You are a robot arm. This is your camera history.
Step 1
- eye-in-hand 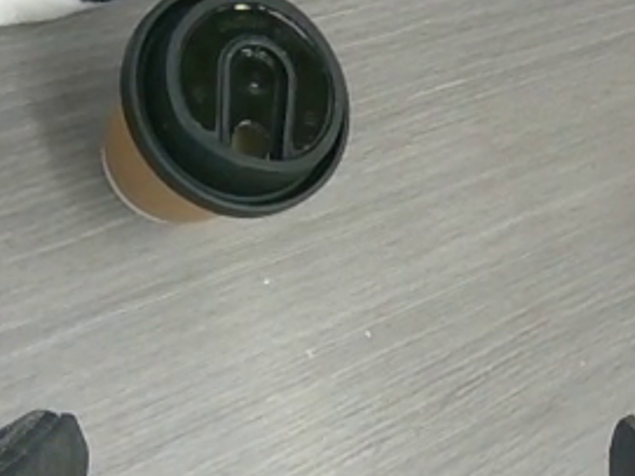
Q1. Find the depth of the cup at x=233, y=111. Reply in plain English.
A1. 337 mm from the camera.

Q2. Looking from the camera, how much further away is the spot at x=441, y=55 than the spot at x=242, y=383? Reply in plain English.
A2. The spot at x=441, y=55 sits 92 mm further back.

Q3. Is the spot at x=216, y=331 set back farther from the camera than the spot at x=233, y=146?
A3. yes

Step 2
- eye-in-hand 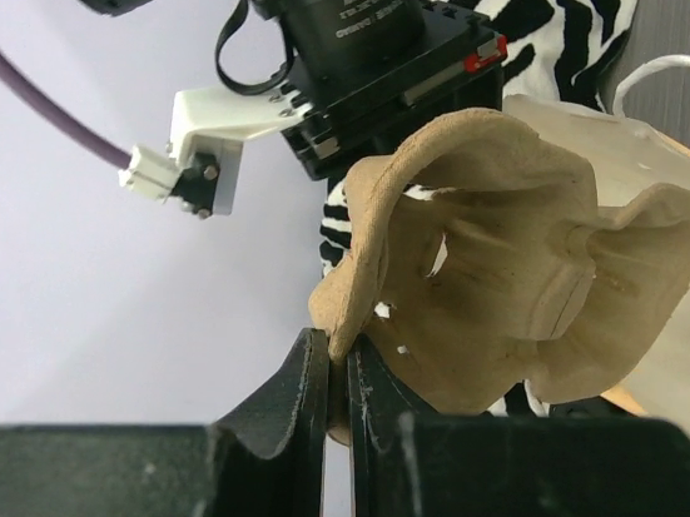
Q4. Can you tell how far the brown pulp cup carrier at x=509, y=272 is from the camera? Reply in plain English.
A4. The brown pulp cup carrier at x=509, y=272 sits about 181 mm away.

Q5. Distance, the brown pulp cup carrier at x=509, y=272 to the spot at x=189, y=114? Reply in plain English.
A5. Around 147 mm, point to point.

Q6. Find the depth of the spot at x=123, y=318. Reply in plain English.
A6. The depth is 666 mm.

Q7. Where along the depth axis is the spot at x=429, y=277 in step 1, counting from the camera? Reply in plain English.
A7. The camera is 486 mm from the spot at x=429, y=277 in step 1.

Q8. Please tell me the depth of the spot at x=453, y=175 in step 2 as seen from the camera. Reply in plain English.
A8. It's about 145 mm away.

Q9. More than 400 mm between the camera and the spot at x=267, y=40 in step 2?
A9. yes

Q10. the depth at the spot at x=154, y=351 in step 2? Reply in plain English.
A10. Roughly 684 mm.

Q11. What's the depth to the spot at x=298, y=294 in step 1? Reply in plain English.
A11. 448 mm, roughly.

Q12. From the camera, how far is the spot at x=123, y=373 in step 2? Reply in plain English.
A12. About 668 mm.

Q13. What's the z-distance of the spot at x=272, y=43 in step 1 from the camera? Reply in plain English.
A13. That's 346 mm.

